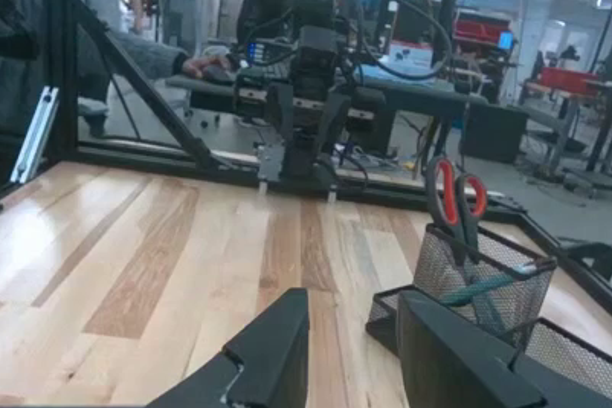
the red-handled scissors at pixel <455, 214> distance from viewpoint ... 16.9 inches.
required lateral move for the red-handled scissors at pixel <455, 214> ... Right.
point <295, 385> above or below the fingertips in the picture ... Below.
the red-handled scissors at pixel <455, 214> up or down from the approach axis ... Down.
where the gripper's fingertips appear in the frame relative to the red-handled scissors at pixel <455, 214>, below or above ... Below.
